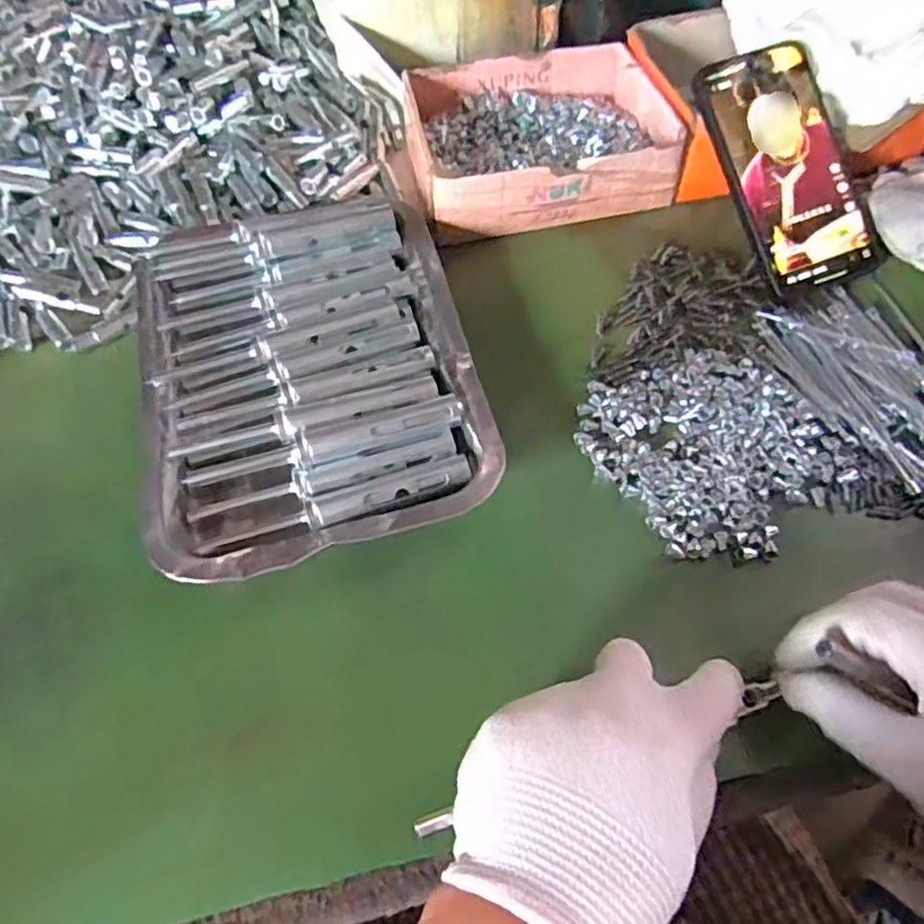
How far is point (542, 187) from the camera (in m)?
0.460
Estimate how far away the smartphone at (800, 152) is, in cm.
42.8
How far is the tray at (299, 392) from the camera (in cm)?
38.9
